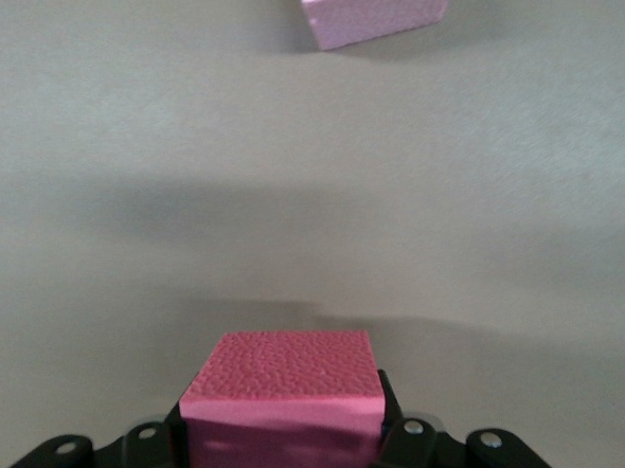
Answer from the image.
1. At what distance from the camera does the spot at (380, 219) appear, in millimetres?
217 millimetres
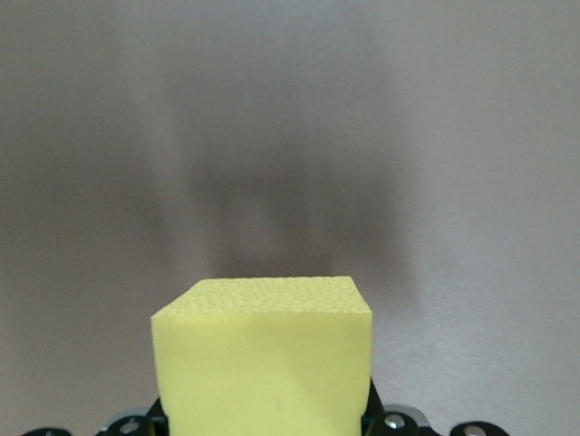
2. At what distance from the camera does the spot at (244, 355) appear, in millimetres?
112 millimetres
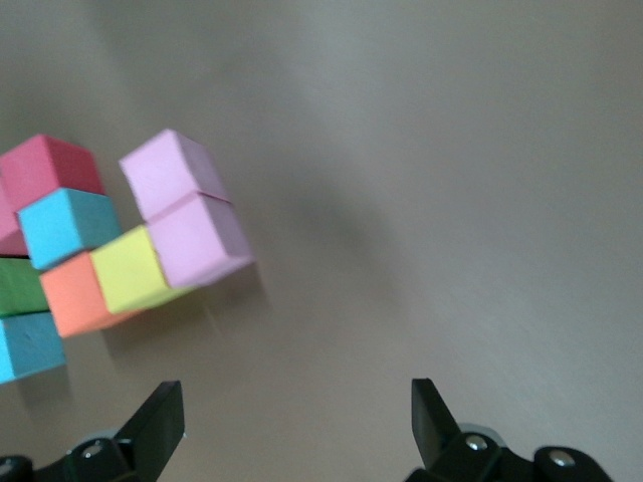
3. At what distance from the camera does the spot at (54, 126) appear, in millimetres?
443 millimetres
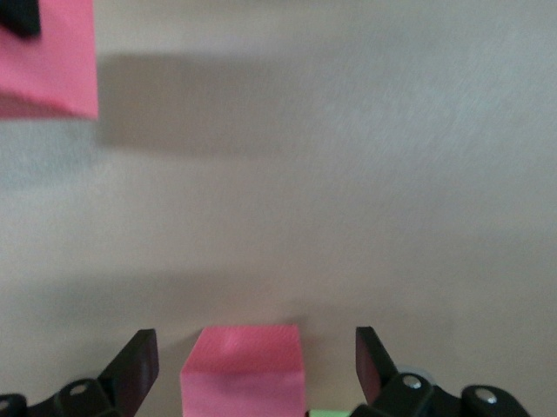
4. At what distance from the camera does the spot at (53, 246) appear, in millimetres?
222 millimetres
